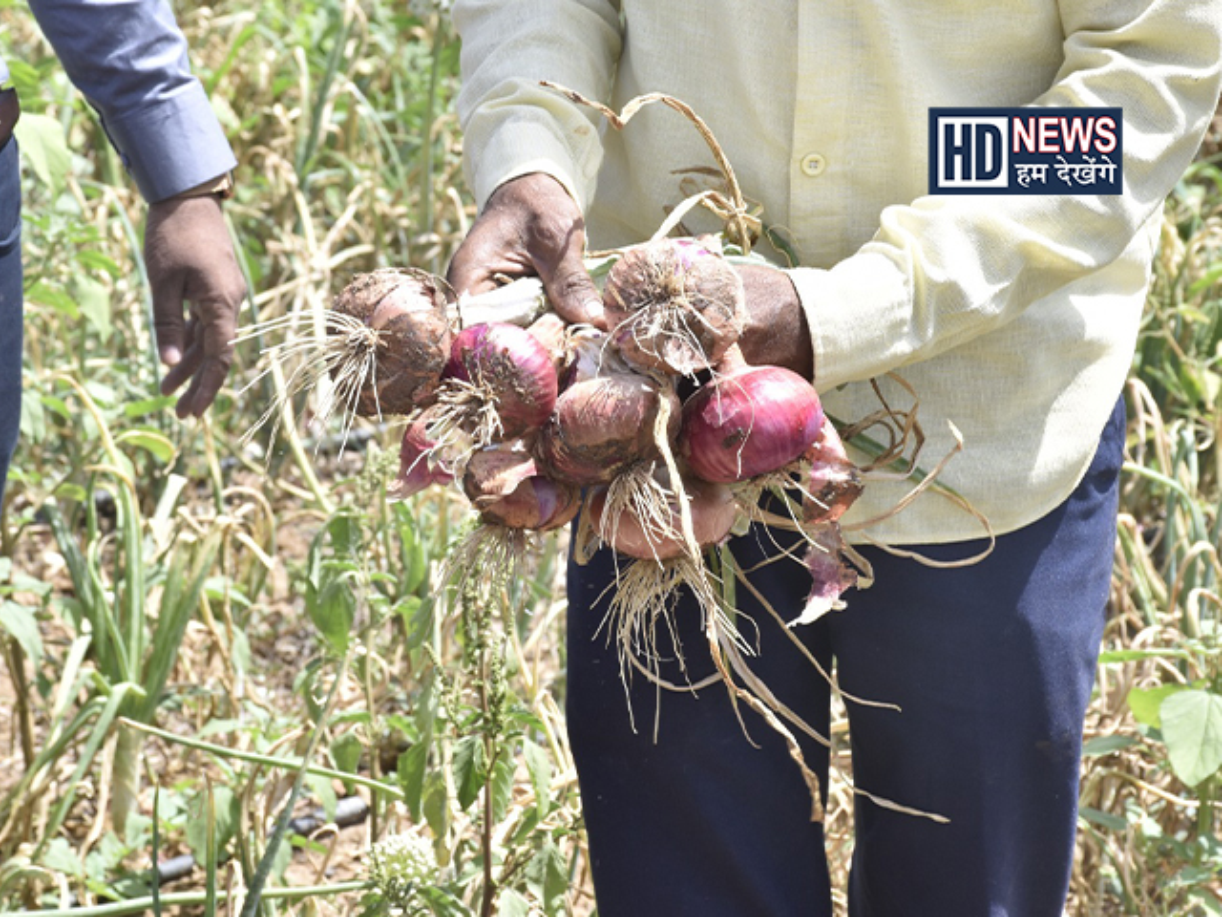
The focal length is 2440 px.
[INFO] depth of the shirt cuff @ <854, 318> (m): 1.6
